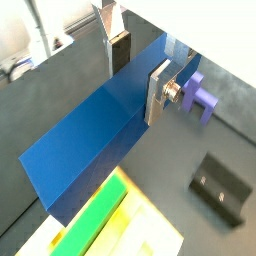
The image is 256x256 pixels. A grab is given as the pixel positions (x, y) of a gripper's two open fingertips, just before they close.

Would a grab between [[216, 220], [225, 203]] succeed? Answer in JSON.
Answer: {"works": true}

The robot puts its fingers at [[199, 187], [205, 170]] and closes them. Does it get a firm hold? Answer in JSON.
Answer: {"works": false, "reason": "finger_hits_object"}

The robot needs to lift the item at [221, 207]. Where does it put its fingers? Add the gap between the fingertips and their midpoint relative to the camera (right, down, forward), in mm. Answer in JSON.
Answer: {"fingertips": [[209, 216], [215, 192]], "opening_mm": 53, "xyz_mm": [213, 137, 376]}

